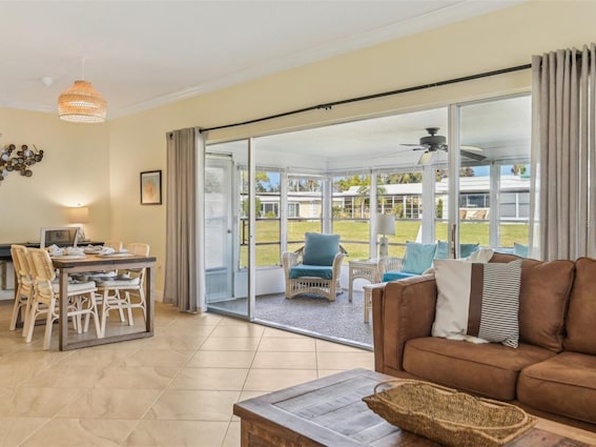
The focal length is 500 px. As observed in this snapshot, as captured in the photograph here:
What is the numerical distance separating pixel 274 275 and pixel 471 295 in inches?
194

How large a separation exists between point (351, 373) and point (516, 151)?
226 centimetres

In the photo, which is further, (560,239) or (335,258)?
(335,258)

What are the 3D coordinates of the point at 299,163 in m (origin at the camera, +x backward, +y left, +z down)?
(-8.29, -0.02, -0.98)

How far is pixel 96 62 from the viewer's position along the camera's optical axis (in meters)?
4.99

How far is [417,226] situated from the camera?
25.0 feet

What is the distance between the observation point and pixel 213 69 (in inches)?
208

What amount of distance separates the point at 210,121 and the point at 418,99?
108 inches

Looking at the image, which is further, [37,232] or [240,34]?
[37,232]

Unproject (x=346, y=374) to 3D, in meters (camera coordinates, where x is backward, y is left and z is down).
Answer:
(-2.19, -0.21, 0.66)

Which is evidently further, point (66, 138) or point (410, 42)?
point (66, 138)

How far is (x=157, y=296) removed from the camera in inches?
266

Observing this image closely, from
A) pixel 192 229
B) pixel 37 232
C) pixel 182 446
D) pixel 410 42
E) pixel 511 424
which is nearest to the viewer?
pixel 511 424

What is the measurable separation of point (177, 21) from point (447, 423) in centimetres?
358

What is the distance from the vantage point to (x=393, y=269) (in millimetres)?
6901

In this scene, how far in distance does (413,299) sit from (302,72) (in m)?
2.77

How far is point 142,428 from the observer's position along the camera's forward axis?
273cm

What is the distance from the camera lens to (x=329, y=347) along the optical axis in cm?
444

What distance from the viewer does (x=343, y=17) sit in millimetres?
3911

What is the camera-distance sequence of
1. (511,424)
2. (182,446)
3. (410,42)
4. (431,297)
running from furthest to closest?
(410,42) > (431,297) > (182,446) > (511,424)

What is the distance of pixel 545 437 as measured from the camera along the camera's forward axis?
5.20 ft

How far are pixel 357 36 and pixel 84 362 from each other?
3465mm

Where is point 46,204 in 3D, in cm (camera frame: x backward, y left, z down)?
(-710, 357, -27)
